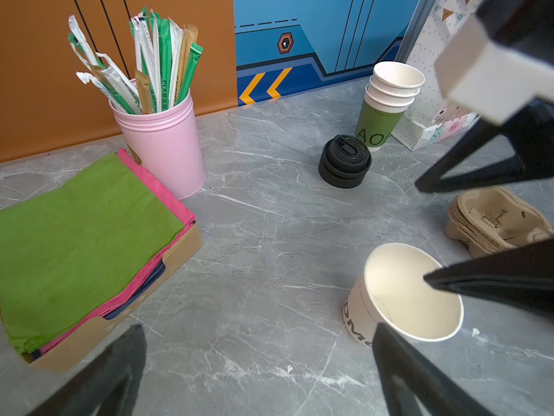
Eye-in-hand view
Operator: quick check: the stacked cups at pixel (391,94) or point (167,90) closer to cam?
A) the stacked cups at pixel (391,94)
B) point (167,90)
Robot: B
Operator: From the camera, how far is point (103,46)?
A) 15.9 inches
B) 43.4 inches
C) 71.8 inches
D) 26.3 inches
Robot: A
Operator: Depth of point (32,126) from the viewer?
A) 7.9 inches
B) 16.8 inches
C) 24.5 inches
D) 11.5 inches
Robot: B
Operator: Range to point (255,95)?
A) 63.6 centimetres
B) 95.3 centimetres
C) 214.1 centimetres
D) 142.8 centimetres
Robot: A
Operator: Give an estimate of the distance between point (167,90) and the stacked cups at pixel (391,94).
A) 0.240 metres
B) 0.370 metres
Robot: B
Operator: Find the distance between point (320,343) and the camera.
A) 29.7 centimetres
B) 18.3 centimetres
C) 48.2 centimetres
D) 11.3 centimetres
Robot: A
